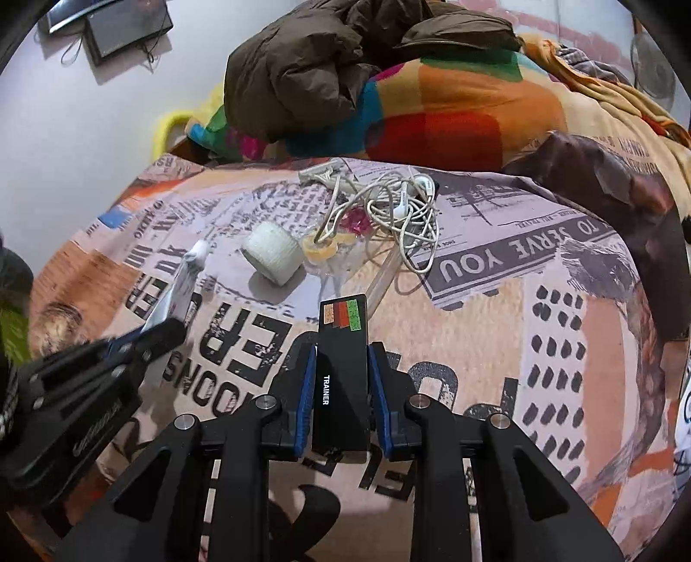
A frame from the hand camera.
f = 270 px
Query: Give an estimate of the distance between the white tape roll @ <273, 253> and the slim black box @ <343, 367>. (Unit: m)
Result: 0.08 meters
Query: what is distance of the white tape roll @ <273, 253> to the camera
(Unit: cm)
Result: 15 centimeters
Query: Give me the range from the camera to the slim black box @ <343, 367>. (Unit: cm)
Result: 11 centimeters
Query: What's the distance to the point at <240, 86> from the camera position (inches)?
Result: 9 inches
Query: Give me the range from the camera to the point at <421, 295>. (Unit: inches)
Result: 6 inches
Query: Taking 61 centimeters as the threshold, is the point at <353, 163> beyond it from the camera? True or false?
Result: false
